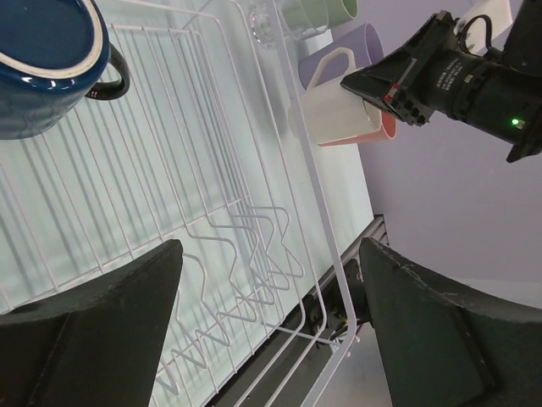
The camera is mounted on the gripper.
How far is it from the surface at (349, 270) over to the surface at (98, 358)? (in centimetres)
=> About 57.9cm, straight-line.
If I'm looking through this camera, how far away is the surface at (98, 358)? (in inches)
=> That's 3.2in.
